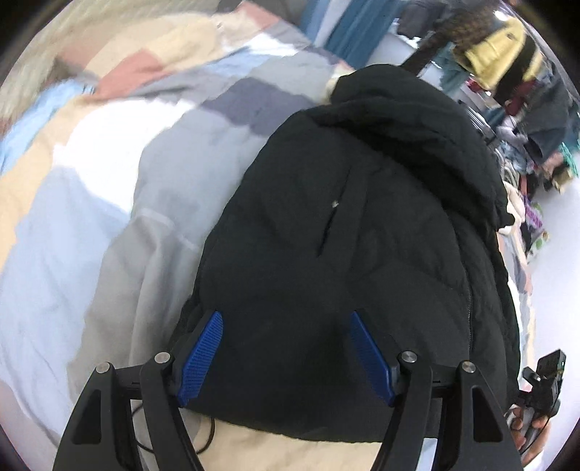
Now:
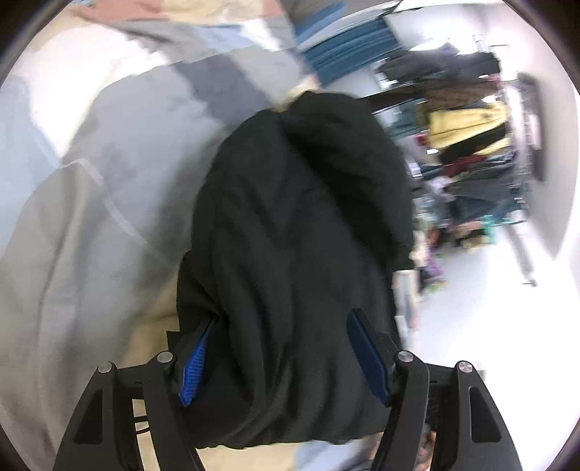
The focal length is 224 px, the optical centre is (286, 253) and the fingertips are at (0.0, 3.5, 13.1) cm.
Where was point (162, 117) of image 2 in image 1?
[207, 152]
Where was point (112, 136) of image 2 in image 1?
[164, 182]
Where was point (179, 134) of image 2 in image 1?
[230, 160]
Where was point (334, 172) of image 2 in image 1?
[399, 144]
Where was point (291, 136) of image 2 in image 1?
[343, 123]
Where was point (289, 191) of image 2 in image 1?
[354, 178]
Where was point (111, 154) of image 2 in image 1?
[169, 197]
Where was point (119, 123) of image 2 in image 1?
[168, 170]
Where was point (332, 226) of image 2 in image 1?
[415, 198]
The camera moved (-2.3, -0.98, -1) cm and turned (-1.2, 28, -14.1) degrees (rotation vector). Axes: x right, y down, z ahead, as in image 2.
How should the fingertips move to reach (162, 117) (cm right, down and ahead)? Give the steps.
Same point in image 1: (207, 152)
Lens distortion: too large to triangulate
Depth by eye: about 16.1 cm
Right of the camera: about -12.0 cm
Down from the camera: about -13.0 cm
Offset = (right, down, depth) - fingertips = (-12.0, -13.0, 16.1) - (0.0, 3.5, 13.1) = (-12.0, -16.5, 3.0) cm
Would closing now pinch that exact spot? no
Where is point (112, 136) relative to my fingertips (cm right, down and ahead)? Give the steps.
Same point in image 1: (164, 182)
Lens distortion: too large to triangulate
Depth by eye: about 11.3 cm
Right of the camera: about -13.2 cm
Down from the camera: about -8.9 cm
Offset = (right, down, depth) - fingertips = (-13.2, -8.9, 11.3) - (0.0, 3.5, 13.1) = (-13.2, -12.4, -1.8) cm
Would closing now pinch that exact spot? no
